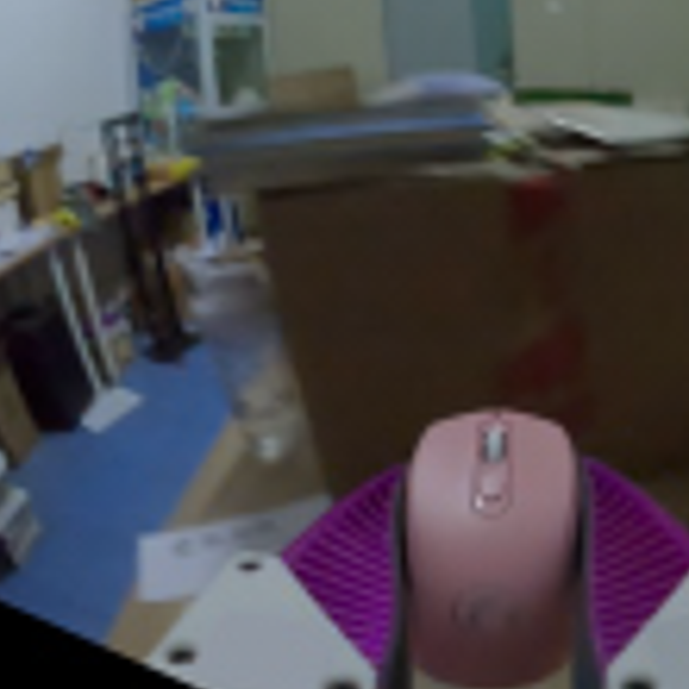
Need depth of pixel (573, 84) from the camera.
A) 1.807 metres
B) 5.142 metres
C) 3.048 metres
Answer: C
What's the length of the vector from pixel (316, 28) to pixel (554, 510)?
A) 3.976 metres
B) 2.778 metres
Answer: A
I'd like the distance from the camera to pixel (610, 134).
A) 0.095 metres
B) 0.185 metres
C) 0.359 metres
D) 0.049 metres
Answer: C
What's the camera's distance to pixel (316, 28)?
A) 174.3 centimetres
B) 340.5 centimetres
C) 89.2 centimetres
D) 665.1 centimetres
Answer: B
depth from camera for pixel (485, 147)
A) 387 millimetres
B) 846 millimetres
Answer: A
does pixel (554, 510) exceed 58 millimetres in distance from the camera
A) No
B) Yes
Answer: B
